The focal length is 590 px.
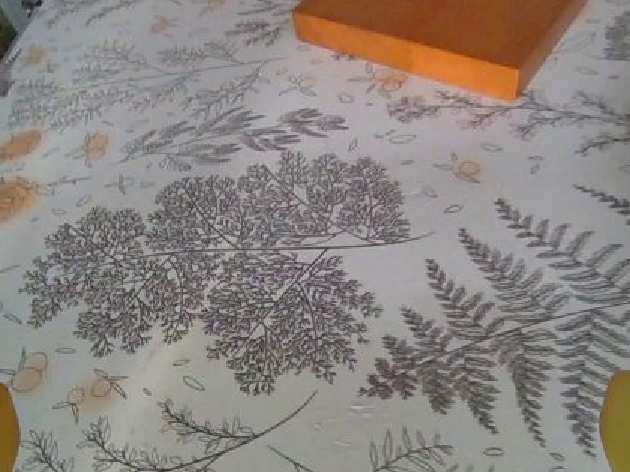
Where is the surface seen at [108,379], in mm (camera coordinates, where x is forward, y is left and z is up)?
(203, 71, -50)

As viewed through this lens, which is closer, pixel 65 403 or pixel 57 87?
pixel 65 403

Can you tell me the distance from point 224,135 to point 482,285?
13.6cm

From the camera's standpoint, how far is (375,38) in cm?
27.1

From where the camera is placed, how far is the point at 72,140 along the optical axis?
287mm

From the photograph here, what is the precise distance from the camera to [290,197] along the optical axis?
23.9 centimetres

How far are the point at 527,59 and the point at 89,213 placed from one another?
0.199m

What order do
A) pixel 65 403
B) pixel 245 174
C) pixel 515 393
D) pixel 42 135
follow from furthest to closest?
pixel 42 135 → pixel 245 174 → pixel 65 403 → pixel 515 393

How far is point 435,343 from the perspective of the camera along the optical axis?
191mm

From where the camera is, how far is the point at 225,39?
0.318 meters

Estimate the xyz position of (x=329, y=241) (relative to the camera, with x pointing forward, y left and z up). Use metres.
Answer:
(0.222, -0.005, -0.002)

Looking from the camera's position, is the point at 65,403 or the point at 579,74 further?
the point at 579,74

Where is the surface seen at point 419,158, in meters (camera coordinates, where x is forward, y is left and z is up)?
(0.240, -0.043, 0.032)

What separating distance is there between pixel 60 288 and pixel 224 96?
12.0 cm

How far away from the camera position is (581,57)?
259 millimetres

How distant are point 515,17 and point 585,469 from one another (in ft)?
0.622

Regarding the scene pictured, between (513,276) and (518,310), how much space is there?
13mm

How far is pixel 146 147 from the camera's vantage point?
273mm

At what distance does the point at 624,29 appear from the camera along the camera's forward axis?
26.7 cm

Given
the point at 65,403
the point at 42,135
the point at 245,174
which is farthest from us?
the point at 42,135

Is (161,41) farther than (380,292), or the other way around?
(161,41)

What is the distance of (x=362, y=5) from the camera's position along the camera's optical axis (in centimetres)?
28.4

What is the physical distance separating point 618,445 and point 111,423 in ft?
0.505
